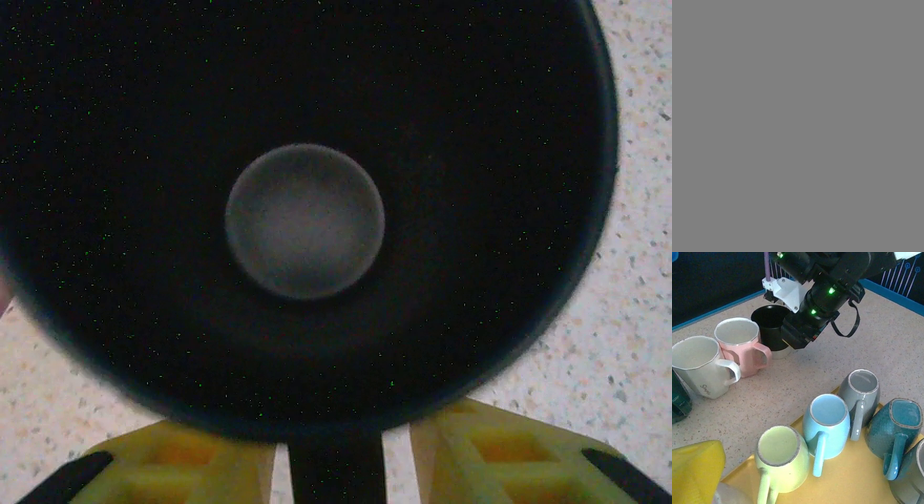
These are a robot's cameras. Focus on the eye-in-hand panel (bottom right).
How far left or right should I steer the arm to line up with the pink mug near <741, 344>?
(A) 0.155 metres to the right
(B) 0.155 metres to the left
B
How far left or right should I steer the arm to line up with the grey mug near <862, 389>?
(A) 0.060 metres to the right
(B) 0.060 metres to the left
A
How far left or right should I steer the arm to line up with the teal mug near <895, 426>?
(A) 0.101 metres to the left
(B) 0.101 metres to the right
B
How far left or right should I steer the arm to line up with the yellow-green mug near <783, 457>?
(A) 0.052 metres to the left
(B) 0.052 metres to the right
A
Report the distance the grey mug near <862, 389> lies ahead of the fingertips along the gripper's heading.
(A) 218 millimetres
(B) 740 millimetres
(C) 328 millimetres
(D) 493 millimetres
A
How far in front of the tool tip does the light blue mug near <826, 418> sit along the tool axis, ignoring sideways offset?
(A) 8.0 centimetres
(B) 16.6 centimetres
B
